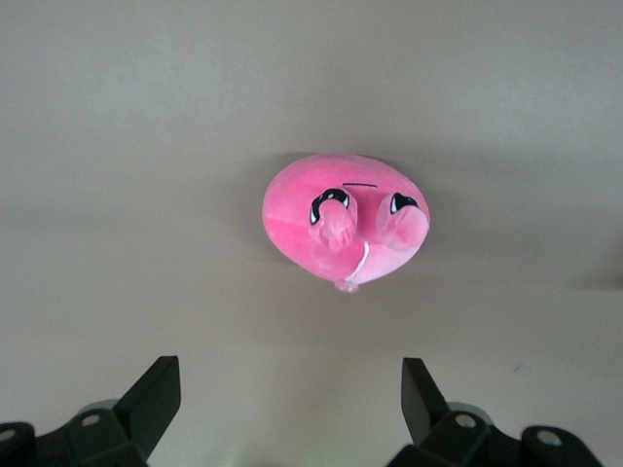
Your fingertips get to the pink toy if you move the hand 3 centimeters right, 7 centimeters up and 16 centimeters forward.
